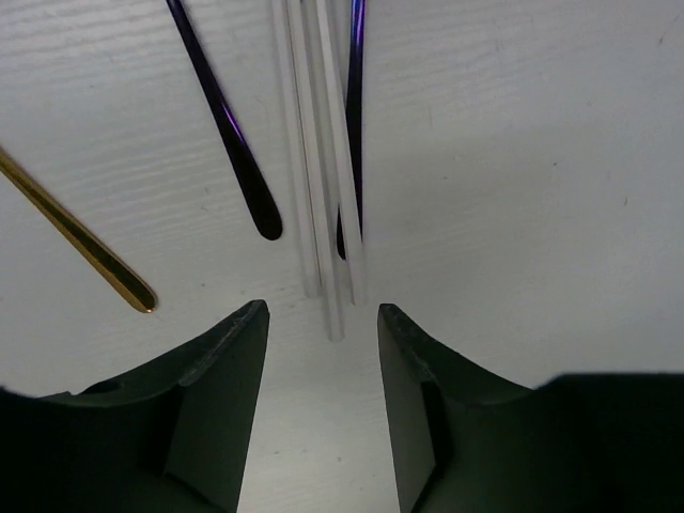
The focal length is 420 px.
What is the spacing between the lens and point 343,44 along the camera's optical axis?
161 millimetres

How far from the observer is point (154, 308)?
0.191 m

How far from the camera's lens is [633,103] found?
0.180 meters

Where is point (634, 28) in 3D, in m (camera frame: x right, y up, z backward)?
(0.122, 0.096, -0.169)

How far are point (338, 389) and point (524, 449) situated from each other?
18.2cm

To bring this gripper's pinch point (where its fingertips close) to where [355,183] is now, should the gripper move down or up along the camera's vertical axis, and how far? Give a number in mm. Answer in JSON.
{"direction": "up", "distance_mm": 51}

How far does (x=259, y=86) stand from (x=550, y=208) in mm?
141

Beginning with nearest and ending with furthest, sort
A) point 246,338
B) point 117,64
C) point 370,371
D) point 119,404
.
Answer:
point 119,404 → point 246,338 → point 117,64 → point 370,371

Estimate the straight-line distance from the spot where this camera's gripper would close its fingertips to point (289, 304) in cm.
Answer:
5.1

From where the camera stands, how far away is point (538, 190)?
190 mm

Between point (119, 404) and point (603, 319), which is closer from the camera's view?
point (119, 404)

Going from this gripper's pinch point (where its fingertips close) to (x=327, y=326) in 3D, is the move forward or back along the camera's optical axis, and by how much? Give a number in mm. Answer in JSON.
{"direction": "forward", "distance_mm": 55}

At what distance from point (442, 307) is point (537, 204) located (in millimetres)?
65

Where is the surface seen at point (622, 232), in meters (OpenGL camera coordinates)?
(0.139, 0.015, -0.202)

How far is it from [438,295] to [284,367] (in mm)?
84

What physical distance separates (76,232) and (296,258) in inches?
3.71

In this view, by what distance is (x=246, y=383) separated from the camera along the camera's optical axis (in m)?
0.118

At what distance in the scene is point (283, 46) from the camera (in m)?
0.158

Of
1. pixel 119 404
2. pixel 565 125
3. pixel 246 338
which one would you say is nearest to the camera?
pixel 119 404

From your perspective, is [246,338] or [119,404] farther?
[246,338]

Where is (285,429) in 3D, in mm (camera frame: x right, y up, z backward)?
(-28, -89, -223)

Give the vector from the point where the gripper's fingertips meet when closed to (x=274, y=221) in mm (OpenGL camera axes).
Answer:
(-22, 35, -33)

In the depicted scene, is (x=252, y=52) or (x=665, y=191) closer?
(x=252, y=52)

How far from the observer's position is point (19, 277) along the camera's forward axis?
0.592ft

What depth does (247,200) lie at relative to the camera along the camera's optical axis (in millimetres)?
178

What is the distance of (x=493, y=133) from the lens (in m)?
0.179

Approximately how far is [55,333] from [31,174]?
7.3cm
